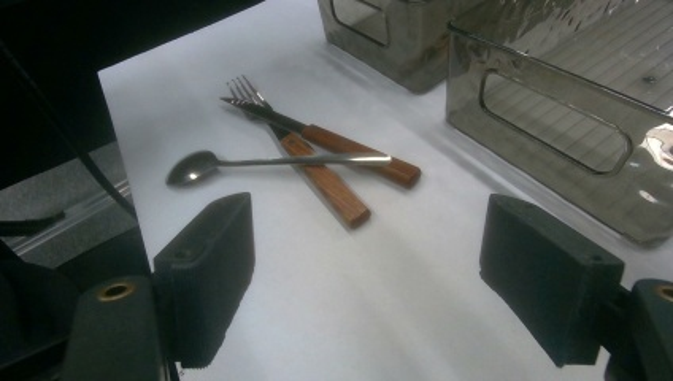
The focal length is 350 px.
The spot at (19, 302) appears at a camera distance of 9.2 inches.
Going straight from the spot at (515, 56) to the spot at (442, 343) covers 6.0 inches.
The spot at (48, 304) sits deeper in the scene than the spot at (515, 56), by 2.4 inches.
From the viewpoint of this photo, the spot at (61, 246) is 45.2 inches away.
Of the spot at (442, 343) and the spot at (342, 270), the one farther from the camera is the spot at (342, 270).
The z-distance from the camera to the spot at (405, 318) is 7.1 inches.
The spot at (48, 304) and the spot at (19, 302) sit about 0.6 inches from each other.
